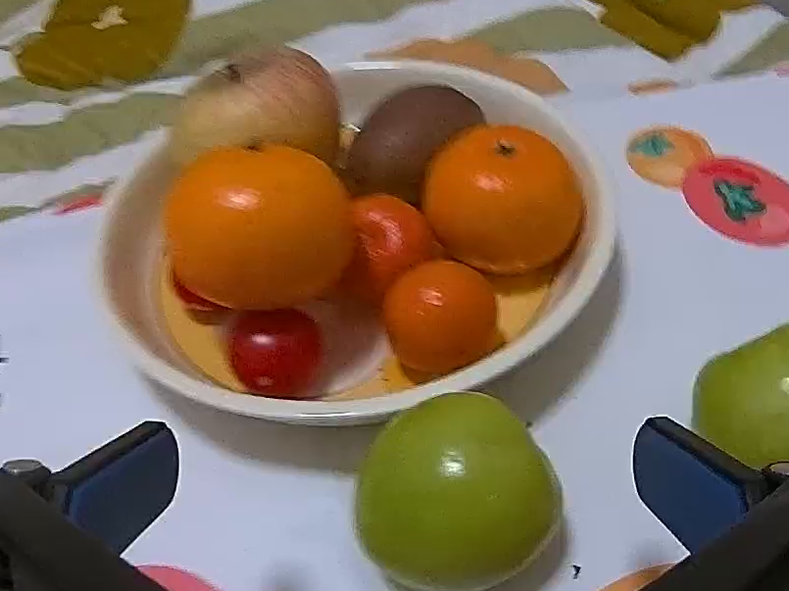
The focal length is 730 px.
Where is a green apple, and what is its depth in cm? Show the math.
Location: (457, 490)
Endpoints: (367, 554), (534, 442)
Span in pixels = sqrt((534 - 367)^2 + (554 - 442)^2) = 201 px
Actual span: about 5.1 cm
Depth = focal length * actual span / span in pixels = 730 * 5.1 / 201 = 18.5 cm
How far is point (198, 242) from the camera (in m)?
0.211
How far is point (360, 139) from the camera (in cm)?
29.3
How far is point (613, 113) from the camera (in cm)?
35.7
